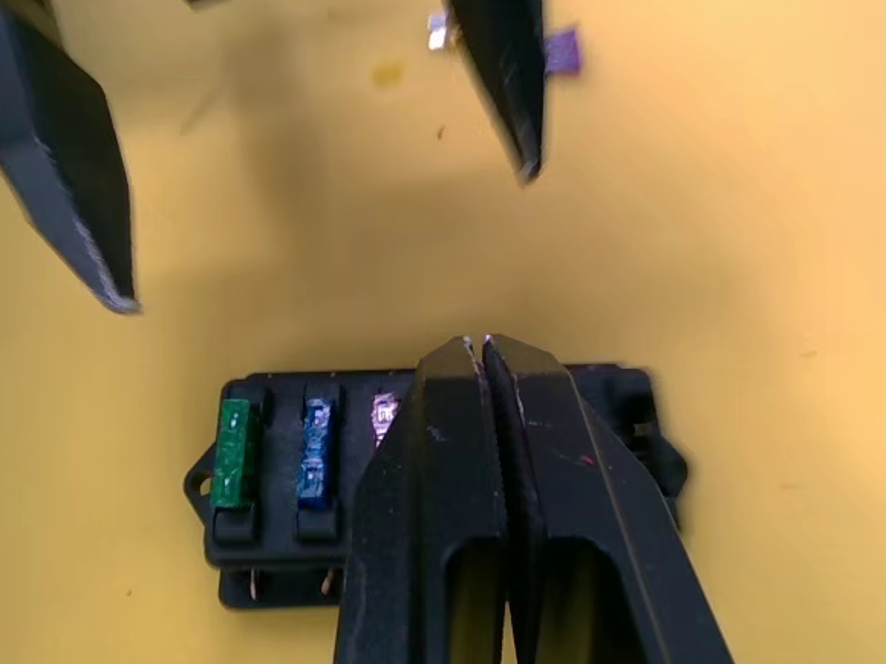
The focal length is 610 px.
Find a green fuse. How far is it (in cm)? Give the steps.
Pixel: (233, 484)
Edges: (232, 509), (237, 400)
Size in pixels = √((237 − 232)² + (509 − 400)²) = 109 px
Real size ≈ 2.1 cm
Distance = focal length × real size / size in pixels = 610 × 2.1 / 109 = 11.8 cm
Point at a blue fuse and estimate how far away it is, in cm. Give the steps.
Pixel: (319, 421)
Edges: (314, 509), (316, 398)
Size in pixels = √((316 − 314)² + (509 − 398)²) = 111 px
Real size ≈ 2.1 cm
Distance = focal length × real size / size in pixels = 610 × 2.1 / 111 = 11.5 cm
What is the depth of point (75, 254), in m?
0.097
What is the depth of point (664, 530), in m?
0.061
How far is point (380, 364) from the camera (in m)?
0.153
